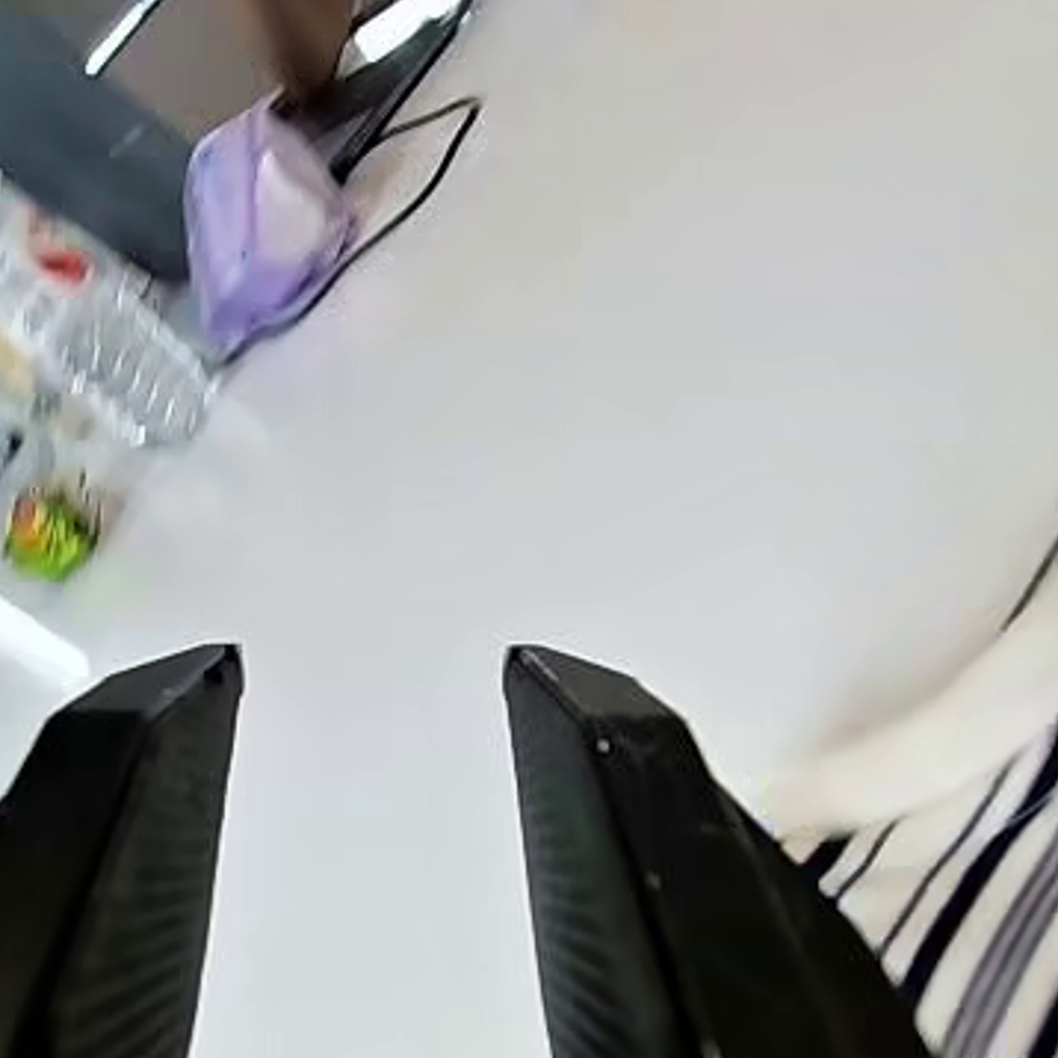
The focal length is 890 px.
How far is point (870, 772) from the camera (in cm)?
17.4
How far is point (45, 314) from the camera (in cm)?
50.9
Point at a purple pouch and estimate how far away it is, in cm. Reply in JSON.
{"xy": [264, 211], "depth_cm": 55.2}
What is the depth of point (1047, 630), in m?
0.167
